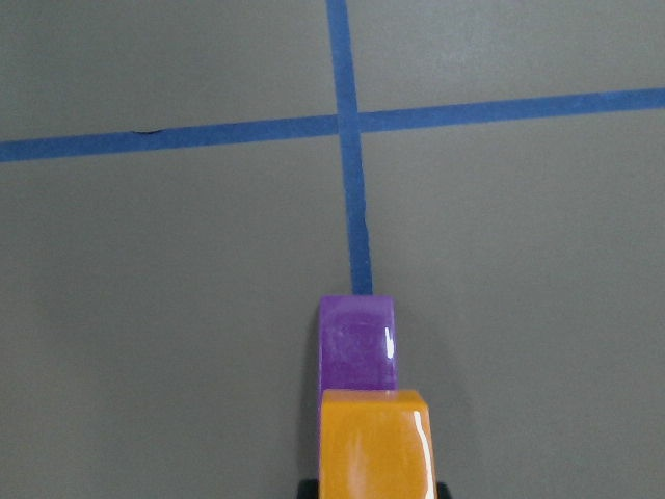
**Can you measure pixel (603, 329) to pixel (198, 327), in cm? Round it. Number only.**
19

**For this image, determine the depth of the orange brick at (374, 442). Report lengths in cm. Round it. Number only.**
15

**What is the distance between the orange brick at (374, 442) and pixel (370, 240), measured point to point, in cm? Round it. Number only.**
10

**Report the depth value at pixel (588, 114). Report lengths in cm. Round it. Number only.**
23

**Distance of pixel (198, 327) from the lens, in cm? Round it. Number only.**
22

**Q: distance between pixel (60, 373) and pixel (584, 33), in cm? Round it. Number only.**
30

